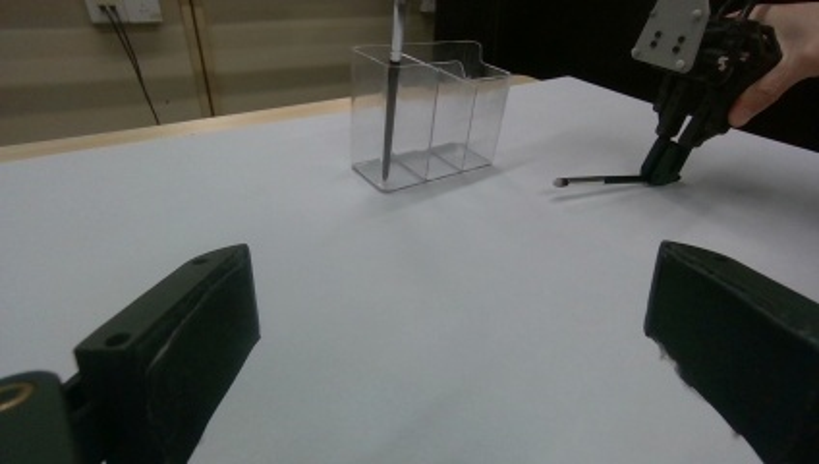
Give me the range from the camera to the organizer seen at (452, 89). 323 millimeters.
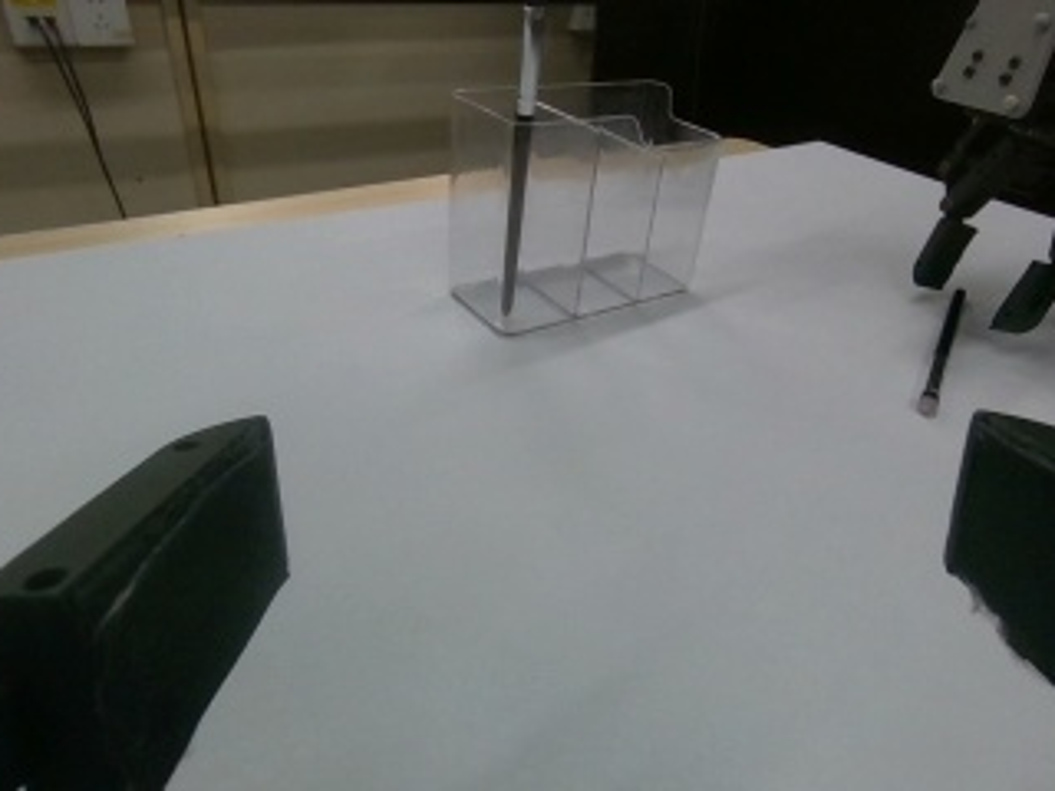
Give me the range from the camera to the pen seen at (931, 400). 320 millimeters.
